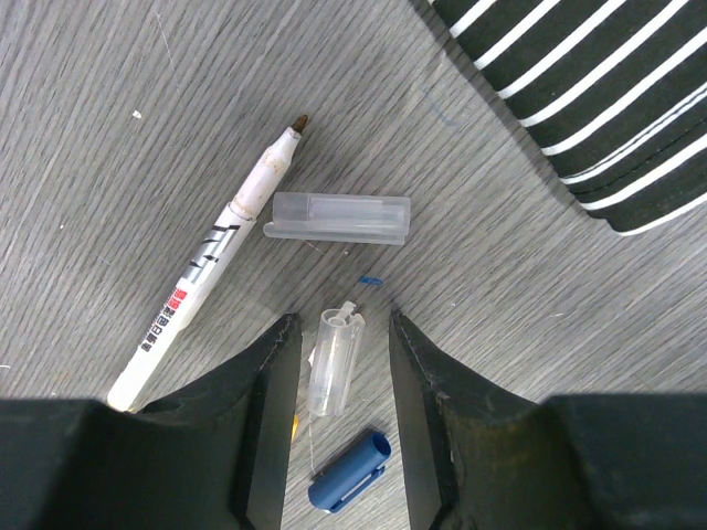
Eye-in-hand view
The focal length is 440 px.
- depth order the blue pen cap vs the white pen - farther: the blue pen cap
